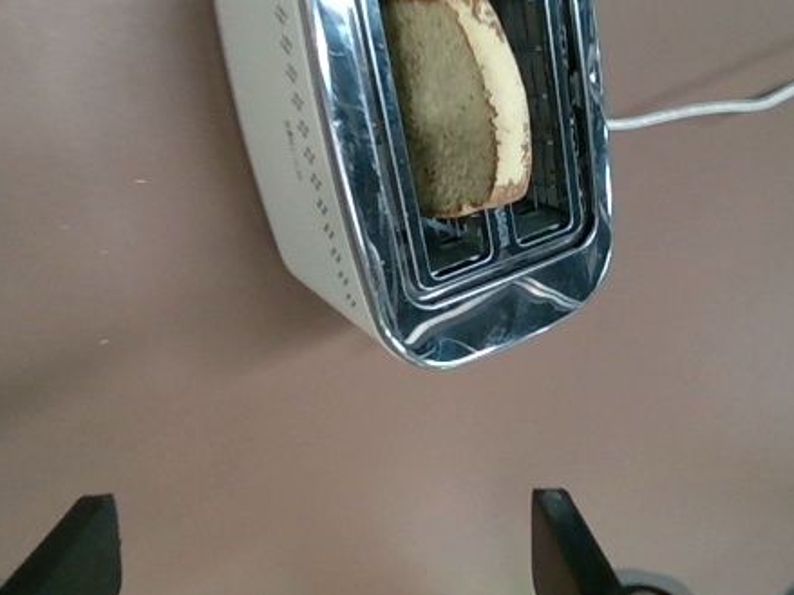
The toaster near (283, 102): how far in front of the fingers, along the direction the hand points?
=> Roughly 20.4 cm.
The bread near (458, 100): how far in front of the fingers, along the direction the hand points?
=> Roughly 15.4 cm.
What planar move lines the claw up with the bread near (458, 100), no forward motion?
=> Right by 4.9 cm; up by 10.7 cm.
